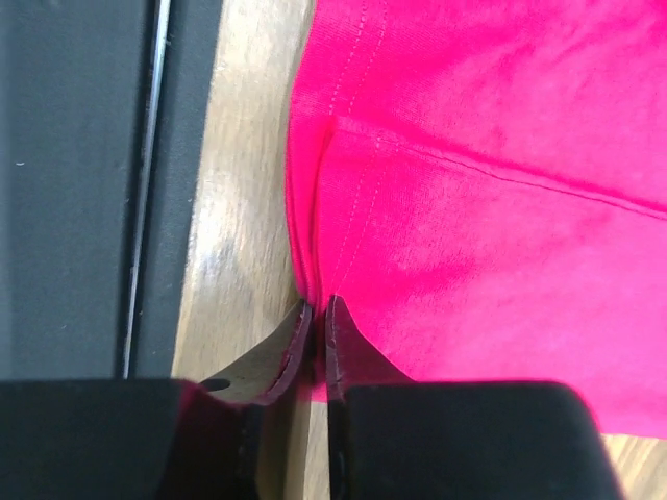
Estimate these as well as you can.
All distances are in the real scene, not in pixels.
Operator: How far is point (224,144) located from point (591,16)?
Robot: 13.6cm.
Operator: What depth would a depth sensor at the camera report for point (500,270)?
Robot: 16.4cm.
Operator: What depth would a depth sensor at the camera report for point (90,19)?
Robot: 13.2cm.
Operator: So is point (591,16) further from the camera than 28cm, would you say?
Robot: No.
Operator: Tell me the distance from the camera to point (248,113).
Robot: 14.5cm.
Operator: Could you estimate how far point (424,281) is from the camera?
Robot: 16.1cm.
